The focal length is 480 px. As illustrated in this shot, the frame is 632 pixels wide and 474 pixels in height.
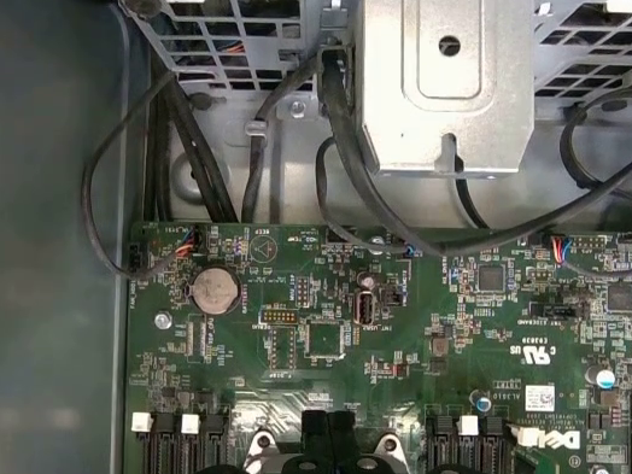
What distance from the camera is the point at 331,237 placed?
21.4 centimetres

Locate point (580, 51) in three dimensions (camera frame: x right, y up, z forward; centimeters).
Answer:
(9.7, 6.8, 17.8)

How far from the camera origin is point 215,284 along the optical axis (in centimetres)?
20.6

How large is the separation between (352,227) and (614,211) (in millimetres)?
127

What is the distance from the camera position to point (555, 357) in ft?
0.70

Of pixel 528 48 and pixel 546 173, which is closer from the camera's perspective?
pixel 528 48

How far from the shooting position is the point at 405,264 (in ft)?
0.70

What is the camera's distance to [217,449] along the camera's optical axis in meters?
0.20

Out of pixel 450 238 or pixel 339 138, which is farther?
pixel 450 238

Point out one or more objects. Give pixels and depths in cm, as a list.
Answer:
- motherboard [401,338]: 21.3 cm

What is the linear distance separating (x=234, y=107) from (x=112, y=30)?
0.207 ft

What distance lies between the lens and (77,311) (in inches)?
6.68

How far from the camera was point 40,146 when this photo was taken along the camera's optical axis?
0.463ft

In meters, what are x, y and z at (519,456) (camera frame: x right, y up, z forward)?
(0.084, -0.091, 0.197)

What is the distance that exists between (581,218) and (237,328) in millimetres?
168

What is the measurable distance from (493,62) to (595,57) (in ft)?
0.24

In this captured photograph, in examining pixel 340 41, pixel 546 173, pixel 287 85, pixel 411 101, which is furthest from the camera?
pixel 546 173

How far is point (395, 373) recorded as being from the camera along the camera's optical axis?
0.21 metres
